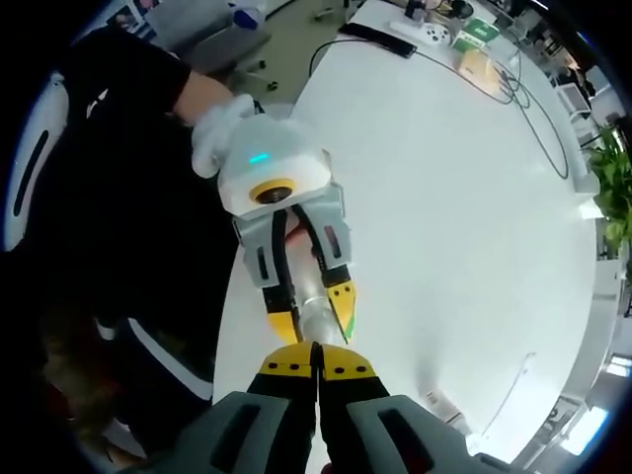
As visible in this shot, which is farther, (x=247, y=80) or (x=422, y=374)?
(x=247, y=80)

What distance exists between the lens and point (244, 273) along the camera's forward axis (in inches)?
9.01

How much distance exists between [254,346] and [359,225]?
0.193m

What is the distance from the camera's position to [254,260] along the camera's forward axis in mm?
164

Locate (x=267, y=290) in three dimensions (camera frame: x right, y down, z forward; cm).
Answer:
(-4.7, 3.7, 16.2)

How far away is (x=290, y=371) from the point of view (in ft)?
0.252

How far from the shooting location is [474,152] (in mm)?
259

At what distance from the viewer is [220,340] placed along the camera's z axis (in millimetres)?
221

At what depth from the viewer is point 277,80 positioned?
41.01 inches

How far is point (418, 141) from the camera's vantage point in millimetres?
254

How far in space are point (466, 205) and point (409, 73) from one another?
0.265 m

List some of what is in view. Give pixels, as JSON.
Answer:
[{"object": "bottle", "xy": [316, 318]}]

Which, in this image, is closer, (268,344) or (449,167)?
(268,344)

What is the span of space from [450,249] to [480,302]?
102 mm

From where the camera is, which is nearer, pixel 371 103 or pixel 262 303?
pixel 262 303

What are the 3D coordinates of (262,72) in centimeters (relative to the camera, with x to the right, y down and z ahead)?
(-43.3, -118.6, 103.6)

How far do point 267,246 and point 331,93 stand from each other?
9.85 inches

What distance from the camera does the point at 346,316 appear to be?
0.532 feet
